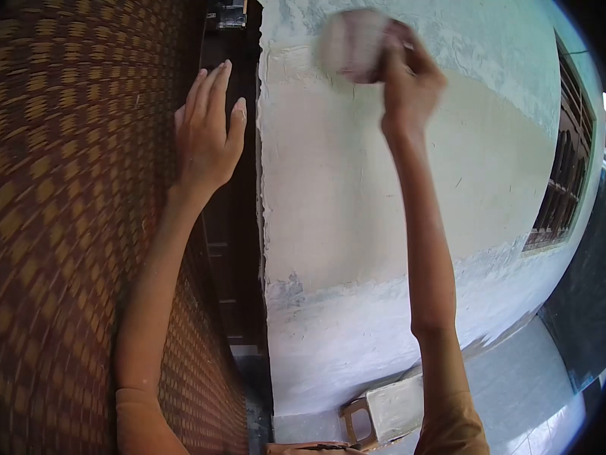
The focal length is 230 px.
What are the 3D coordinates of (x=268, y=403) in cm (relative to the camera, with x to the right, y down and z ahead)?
(-18.1, 109.1, 112.8)

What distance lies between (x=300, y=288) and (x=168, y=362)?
0.983ft

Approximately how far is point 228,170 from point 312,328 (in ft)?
1.46

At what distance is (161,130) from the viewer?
0.28 m

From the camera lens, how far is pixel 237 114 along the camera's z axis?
0.766 ft

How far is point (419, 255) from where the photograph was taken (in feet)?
0.78

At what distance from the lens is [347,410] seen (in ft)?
3.64

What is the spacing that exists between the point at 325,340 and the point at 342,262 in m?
0.29

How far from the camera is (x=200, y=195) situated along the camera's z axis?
9.23 inches

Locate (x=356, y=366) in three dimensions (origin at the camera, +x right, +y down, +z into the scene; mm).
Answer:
(214, 521, 751)

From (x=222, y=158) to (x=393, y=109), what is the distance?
7.25 inches

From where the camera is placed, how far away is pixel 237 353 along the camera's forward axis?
1410 mm

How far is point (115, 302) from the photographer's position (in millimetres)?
195

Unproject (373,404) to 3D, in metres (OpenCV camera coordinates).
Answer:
(0.343, 0.781, 0.786)

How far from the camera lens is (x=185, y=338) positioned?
42.2 cm

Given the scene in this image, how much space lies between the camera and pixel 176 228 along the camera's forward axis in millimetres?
220
